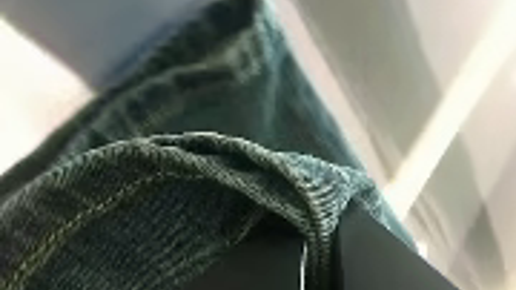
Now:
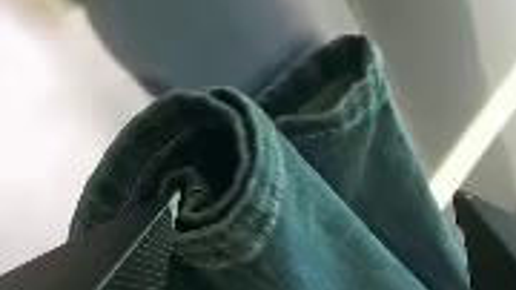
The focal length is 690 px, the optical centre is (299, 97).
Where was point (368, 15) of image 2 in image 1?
out of view
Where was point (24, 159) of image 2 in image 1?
out of view
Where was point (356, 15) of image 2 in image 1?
out of view
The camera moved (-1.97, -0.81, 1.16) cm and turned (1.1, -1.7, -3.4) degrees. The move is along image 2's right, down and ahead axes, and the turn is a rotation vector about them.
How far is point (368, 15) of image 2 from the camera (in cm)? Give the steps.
Same point in image 1: out of view, so can't triangulate
Depth ≈ 32.2 cm
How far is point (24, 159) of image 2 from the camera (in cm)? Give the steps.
Same point in image 1: out of view, so can't triangulate
Depth ≈ 22.1 cm
